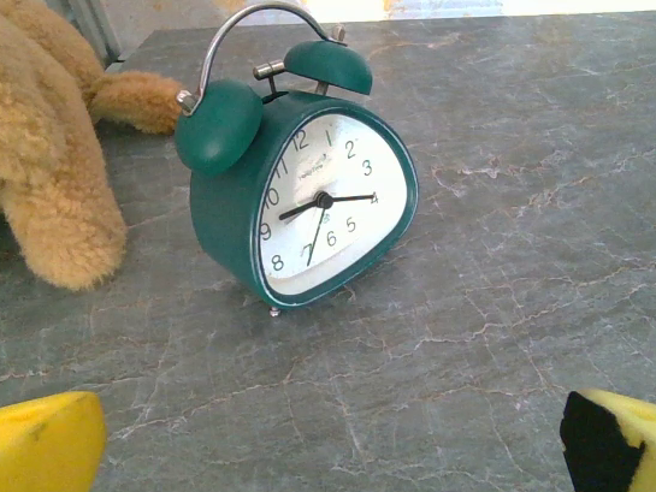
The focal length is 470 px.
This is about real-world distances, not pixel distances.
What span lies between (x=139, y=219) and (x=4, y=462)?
0.205 meters

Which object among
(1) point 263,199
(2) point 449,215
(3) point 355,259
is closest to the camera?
(1) point 263,199

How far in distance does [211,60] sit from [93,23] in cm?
37.3

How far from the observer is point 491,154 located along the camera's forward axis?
27.4cm

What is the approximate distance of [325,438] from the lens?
17.0 cm

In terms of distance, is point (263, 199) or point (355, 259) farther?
point (355, 259)

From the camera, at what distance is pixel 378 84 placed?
1.118 ft

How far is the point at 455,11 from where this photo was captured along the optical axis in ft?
1.335

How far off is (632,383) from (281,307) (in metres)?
0.133

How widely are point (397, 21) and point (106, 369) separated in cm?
36.7

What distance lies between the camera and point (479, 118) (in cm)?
29.9

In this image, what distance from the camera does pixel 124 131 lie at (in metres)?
0.329

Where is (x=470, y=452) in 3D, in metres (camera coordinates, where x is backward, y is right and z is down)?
(-0.163, 0.049, 0.071)

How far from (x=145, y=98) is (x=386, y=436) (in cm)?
25.1

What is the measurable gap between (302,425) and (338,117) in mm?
114

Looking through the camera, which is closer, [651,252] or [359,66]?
[359,66]

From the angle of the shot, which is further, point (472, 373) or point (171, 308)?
point (171, 308)

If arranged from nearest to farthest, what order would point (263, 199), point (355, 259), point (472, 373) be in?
point (263, 199)
point (472, 373)
point (355, 259)

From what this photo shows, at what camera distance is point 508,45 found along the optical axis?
0.365 m

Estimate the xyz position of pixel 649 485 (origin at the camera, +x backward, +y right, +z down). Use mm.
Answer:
(-69, 47, 35)

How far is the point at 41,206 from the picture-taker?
20.1cm

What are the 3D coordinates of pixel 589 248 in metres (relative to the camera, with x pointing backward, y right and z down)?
(-0.219, 0.121, 0.001)

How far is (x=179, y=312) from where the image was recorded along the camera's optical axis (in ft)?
0.706
